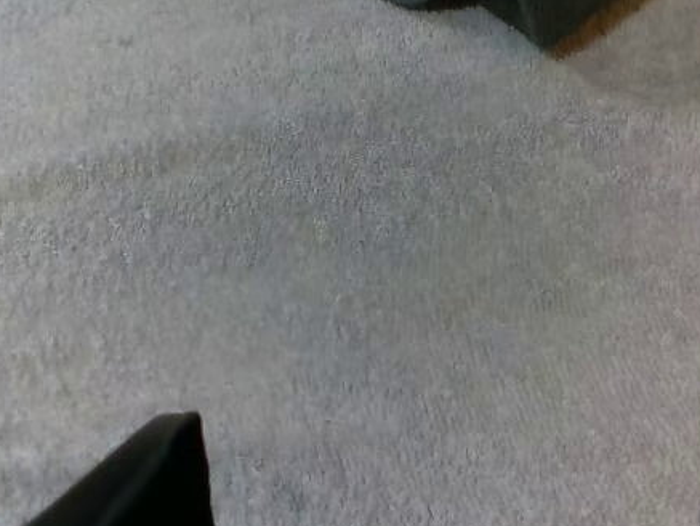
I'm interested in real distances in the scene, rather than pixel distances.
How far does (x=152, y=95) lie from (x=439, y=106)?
12.9 centimetres

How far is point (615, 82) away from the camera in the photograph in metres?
0.376

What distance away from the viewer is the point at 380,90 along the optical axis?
0.402 m

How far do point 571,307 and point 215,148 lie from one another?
164mm

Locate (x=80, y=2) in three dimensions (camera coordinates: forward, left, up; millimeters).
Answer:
(486, 131, 127)

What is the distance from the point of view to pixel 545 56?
0.393m

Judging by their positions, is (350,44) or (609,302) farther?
(350,44)

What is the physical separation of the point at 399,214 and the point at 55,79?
189mm

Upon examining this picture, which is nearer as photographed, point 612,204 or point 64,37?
point 612,204

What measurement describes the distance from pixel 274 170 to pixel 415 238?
0.070 m

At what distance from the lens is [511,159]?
36.4cm

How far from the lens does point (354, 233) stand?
0.358m

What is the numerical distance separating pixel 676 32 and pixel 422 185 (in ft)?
0.399

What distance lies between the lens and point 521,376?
30.8cm

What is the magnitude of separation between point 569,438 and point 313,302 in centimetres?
10.2

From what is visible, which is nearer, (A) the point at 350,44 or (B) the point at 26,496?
(B) the point at 26,496

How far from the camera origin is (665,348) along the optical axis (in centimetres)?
30.3

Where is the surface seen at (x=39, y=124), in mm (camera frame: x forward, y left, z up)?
(435, 135, 60)

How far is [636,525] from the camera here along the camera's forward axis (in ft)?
0.892

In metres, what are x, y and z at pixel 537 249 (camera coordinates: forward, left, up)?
(0.336, -0.065, 0.005)

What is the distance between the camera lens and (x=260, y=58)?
43.1 cm
